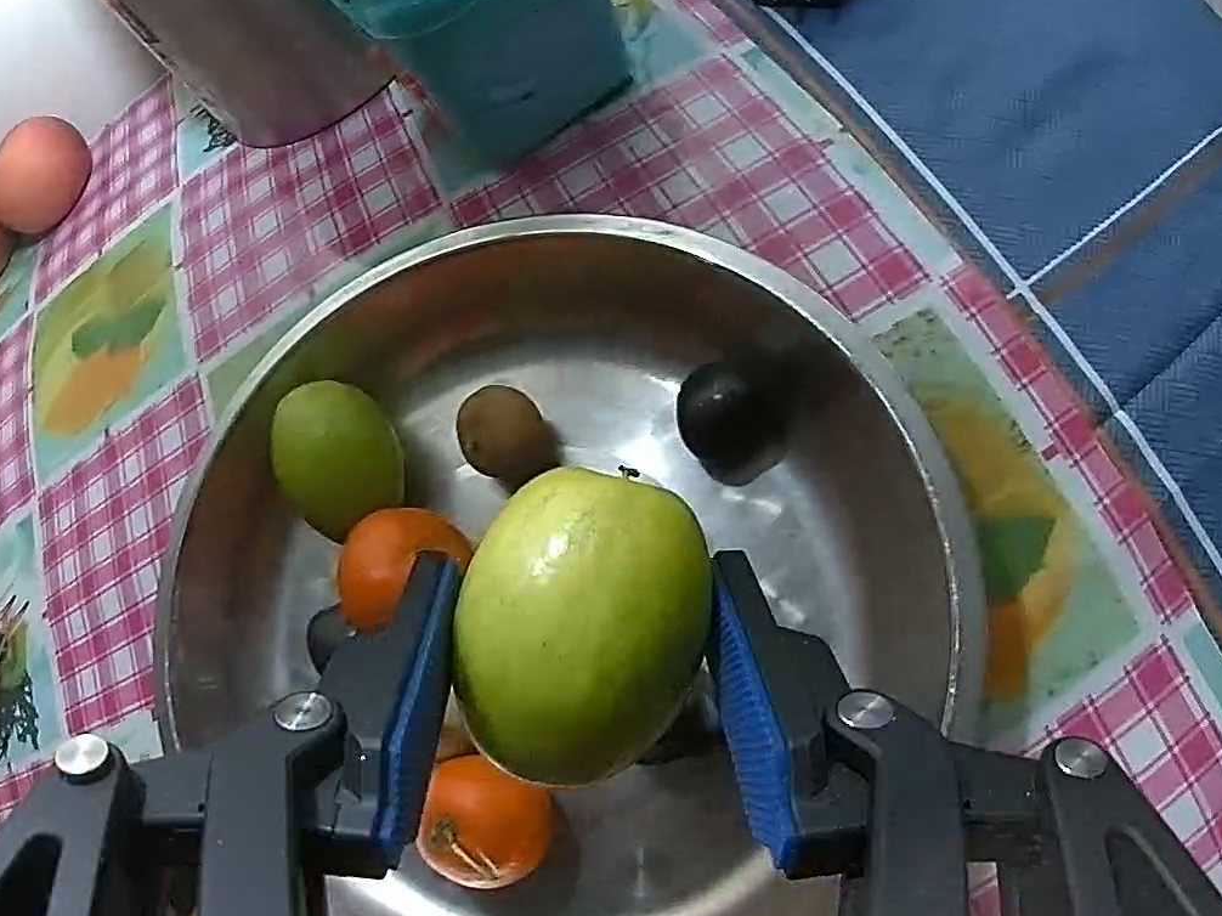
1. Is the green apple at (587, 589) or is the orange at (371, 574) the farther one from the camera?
The orange.
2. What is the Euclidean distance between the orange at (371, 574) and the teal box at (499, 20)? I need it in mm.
166 millimeters.
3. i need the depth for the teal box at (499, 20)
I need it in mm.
211 millimeters.
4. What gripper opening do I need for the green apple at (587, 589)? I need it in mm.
35 millimeters.
